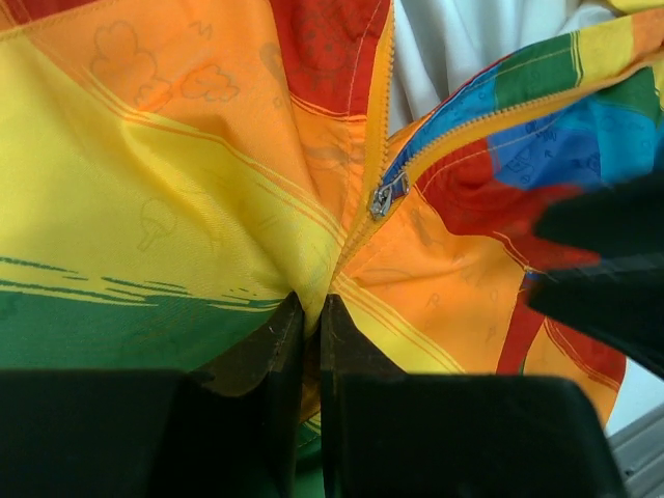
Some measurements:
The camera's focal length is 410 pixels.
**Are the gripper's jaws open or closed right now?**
Closed, pinching fabric

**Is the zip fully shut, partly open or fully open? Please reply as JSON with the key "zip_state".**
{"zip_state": "partly open"}

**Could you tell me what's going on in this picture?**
A dark gripper is pinching a brightly coloured, striped piece of fabric, with a dark blurry shape at the right side of the view.

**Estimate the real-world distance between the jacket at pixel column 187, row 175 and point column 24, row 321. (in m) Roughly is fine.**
0.07 m

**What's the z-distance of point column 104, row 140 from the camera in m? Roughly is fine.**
0.12 m

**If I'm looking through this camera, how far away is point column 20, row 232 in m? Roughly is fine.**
0.12 m

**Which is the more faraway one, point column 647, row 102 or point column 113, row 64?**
point column 647, row 102

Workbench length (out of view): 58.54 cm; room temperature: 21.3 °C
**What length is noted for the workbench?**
The workbench is noted as 58.54 cm long.

